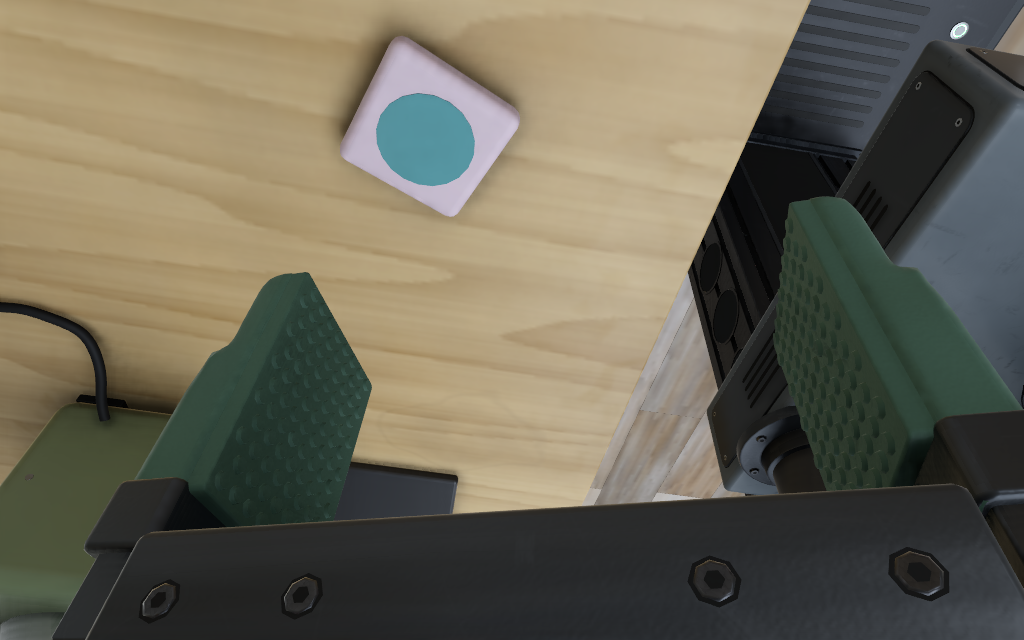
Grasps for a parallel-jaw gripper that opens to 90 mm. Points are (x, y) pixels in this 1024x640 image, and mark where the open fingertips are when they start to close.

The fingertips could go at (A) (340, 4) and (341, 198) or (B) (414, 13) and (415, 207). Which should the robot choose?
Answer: B

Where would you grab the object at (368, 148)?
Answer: [[341, 74], [509, 176]]

